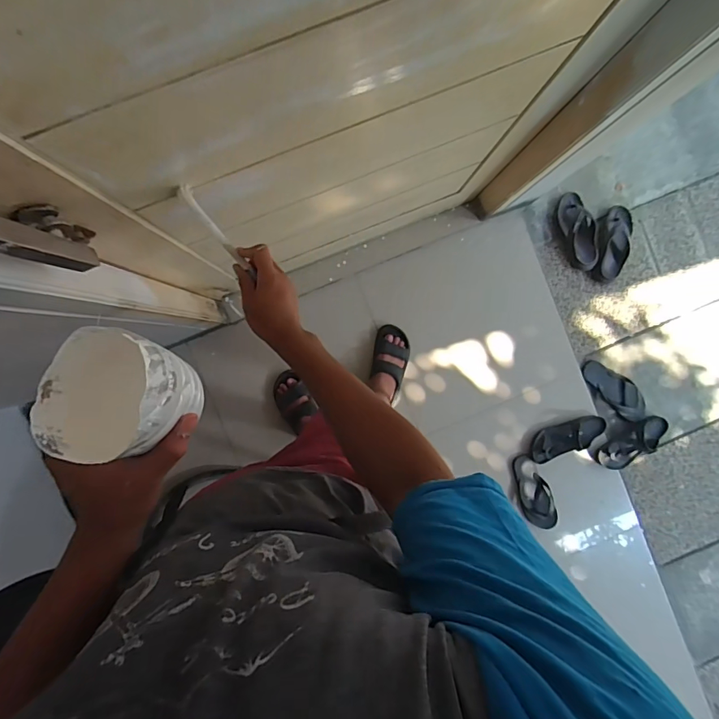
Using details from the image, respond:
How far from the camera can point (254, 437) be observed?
151.0cm

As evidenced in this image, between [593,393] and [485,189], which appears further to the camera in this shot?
[593,393]

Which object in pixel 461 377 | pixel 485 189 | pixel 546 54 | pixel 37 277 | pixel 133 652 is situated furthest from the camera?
pixel 461 377

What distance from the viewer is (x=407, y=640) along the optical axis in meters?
0.234

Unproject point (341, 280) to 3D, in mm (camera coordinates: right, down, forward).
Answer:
(-60, -265, 1496)

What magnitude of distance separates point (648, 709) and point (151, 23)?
19.68 inches

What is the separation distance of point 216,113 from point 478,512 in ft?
1.605

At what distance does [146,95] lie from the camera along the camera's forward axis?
41.0 centimetres

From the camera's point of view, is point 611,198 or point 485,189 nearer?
point 485,189

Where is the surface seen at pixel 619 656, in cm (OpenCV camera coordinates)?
(12.9, 14.8, 22.1)

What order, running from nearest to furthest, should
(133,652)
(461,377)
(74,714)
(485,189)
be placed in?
(74,714)
(133,652)
(485,189)
(461,377)

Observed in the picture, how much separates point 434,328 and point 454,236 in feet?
1.072

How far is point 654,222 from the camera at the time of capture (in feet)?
5.250

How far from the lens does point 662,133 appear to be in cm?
153.7

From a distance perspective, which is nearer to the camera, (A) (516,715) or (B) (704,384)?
(A) (516,715)

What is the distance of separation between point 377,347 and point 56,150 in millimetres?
1142

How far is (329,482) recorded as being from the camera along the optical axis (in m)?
0.571

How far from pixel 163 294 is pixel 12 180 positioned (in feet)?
1.902

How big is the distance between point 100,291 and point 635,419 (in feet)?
5.529

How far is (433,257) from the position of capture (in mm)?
1549

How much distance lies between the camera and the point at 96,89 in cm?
36.9

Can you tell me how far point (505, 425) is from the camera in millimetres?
1537

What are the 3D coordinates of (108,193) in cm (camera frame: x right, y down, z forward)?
(-30.2, -20.1, 53.6)
